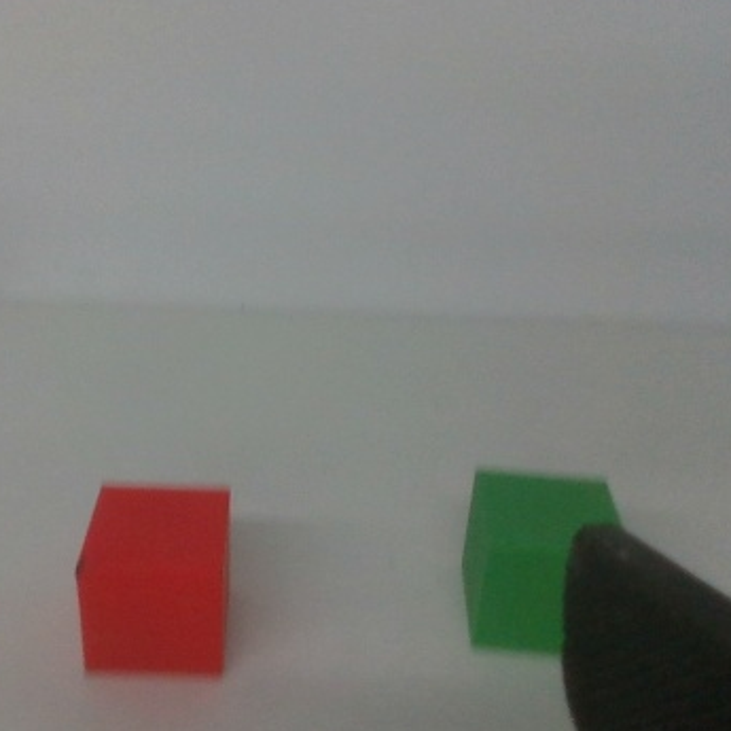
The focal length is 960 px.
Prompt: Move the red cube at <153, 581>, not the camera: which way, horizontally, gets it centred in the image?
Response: right

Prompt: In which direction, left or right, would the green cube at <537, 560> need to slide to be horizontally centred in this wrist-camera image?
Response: left

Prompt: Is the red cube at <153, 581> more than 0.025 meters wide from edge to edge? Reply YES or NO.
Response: YES

